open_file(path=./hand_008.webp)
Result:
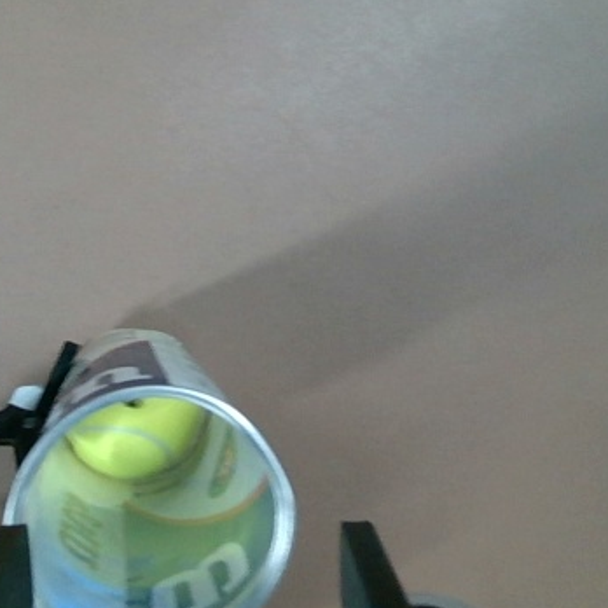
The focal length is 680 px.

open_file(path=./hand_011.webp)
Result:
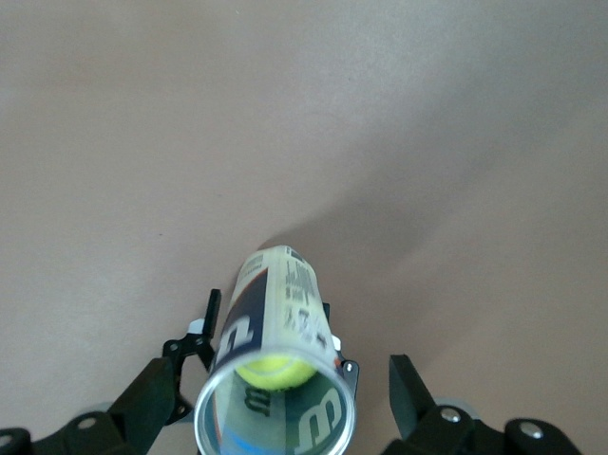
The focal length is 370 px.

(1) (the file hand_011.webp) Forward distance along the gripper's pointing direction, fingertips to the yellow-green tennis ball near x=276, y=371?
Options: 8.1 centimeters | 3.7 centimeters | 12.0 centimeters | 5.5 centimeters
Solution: 8.1 centimeters
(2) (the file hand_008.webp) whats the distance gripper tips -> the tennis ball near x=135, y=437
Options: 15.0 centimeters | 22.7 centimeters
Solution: 15.0 centimeters
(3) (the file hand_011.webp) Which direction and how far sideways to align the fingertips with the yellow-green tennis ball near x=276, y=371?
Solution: left by 0.9 centimeters
